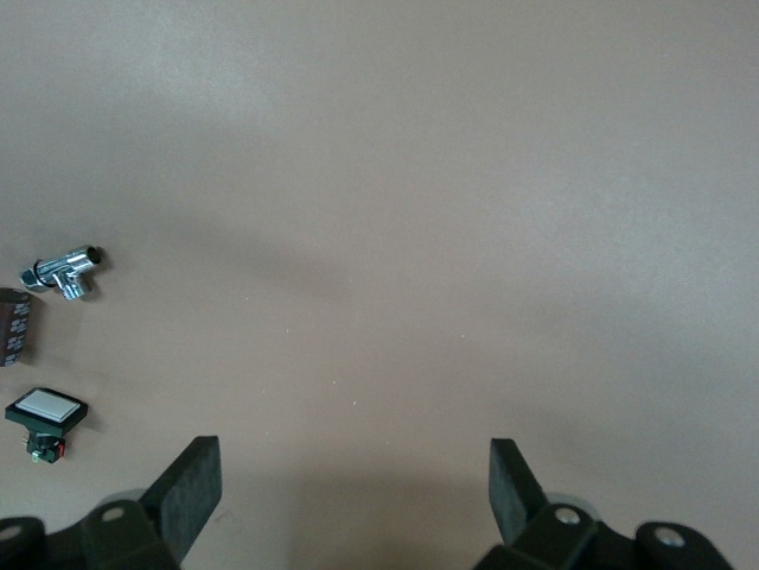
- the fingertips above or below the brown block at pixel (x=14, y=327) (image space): Below.
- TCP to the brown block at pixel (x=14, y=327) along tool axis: 21.9 centimetres.
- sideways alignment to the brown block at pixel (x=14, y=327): 29.9 centimetres left.
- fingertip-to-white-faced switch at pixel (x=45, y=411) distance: 35.8 centimetres.
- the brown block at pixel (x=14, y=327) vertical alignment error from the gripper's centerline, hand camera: 1.2 centimetres up.
